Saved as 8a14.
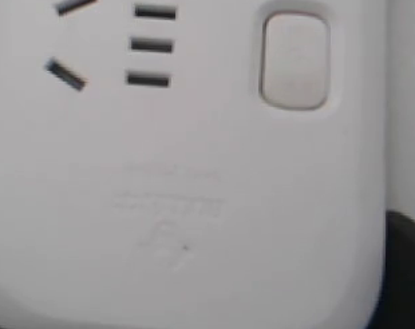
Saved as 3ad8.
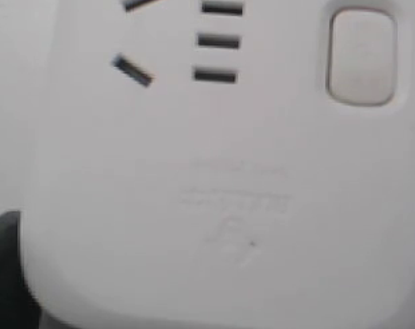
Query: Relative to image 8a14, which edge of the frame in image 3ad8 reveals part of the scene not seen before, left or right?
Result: left
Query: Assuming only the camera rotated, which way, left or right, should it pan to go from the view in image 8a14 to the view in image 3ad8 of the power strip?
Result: left
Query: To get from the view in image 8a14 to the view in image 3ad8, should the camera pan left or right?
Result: left
